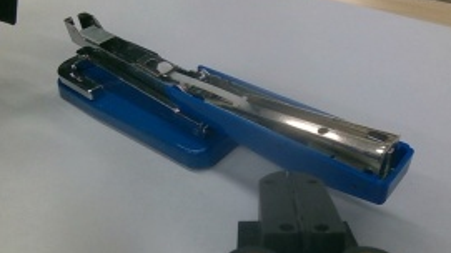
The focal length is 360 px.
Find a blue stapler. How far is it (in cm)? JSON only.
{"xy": [193, 112], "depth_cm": 17.2}
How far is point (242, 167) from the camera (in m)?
0.18
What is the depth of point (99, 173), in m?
0.18
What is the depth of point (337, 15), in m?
0.29
